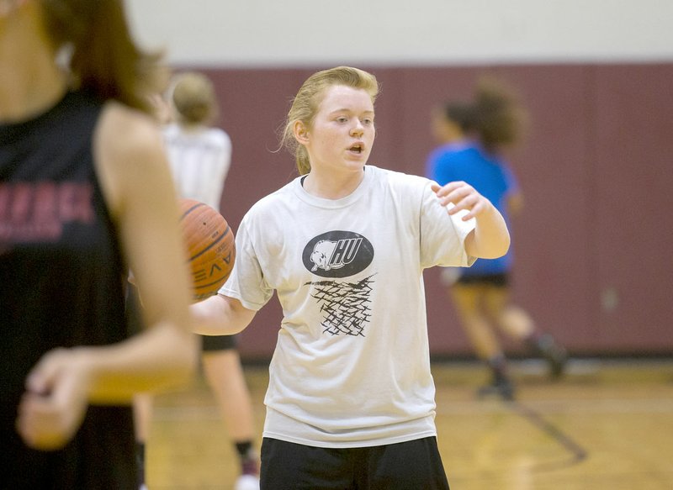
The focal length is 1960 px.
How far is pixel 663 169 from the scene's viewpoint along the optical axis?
1659 centimetres

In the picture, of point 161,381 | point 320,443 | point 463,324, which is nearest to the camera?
point 161,381

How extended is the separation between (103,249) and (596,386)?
12578 mm

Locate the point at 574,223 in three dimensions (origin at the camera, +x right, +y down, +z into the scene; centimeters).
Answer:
(201, -18, 1648)

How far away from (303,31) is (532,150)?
2239mm

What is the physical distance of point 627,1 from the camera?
672 inches

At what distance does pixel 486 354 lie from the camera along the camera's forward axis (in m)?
13.9

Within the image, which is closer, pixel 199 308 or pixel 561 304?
pixel 199 308

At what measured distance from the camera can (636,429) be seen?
11.8 meters

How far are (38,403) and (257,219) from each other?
10.1ft

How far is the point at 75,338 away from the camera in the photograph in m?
2.74

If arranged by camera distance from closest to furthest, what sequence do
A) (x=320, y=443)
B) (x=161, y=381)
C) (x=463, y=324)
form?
(x=161, y=381) < (x=320, y=443) < (x=463, y=324)

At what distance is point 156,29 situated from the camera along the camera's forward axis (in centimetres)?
1684

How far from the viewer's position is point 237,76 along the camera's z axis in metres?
16.5

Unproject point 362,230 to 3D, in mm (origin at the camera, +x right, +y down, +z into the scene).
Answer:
(68, -38, 5164)

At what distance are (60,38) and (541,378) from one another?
13282 millimetres

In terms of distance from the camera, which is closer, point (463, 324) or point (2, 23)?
point (2, 23)

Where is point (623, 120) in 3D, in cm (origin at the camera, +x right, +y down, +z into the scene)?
(242, -105, 1648)

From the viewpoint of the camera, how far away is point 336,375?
502cm

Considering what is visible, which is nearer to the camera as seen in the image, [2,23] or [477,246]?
[2,23]

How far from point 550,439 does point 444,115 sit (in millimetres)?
3972

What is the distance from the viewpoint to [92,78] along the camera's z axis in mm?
2750

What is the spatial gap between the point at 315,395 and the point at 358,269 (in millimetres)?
348
